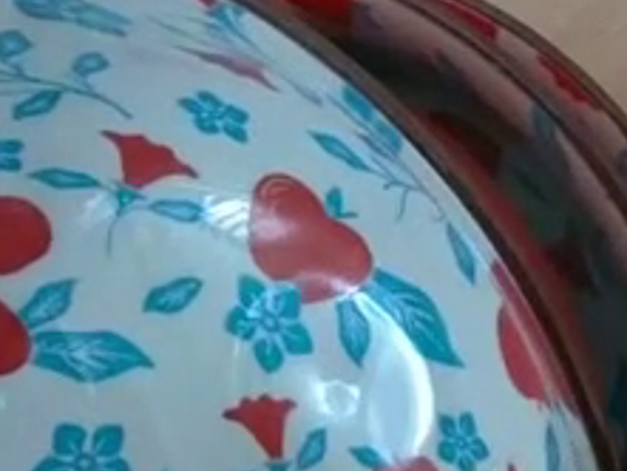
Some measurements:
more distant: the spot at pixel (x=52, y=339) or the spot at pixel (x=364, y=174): the spot at pixel (x=52, y=339)
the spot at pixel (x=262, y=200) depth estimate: 5.5 inches
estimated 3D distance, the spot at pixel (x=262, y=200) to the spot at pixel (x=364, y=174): 0.8 inches
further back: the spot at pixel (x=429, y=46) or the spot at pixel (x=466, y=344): the spot at pixel (x=466, y=344)
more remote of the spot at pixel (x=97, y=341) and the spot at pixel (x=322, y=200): the spot at pixel (x=97, y=341)
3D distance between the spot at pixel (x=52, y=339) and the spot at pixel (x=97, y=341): 0.3 inches
